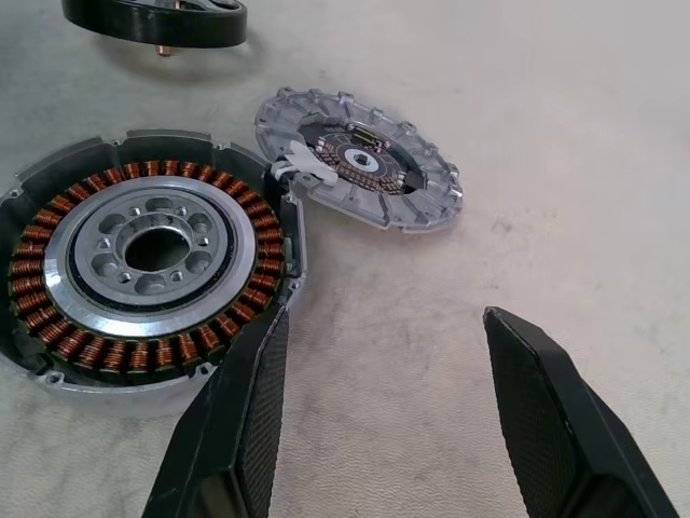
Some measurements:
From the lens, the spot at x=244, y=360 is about 0.08 m away.
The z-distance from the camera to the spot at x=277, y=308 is 0.11 m.
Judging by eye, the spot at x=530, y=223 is 0.19 m from the camera.
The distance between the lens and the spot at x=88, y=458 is 0.11 m.
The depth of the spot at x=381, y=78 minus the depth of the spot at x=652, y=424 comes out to 0.10 m.
